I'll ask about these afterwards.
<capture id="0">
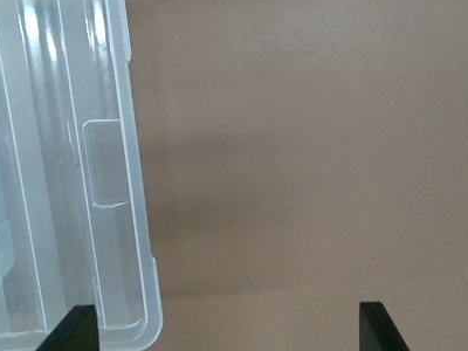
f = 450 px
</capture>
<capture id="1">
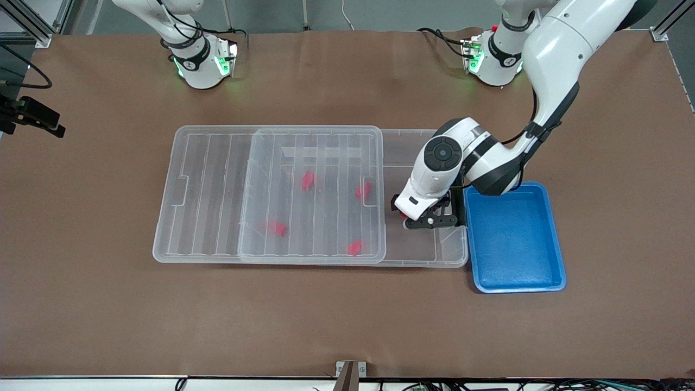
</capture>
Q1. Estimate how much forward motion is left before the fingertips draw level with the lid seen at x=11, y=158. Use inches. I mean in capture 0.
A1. 11.9

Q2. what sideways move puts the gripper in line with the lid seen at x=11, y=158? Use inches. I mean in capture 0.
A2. left: 9.5

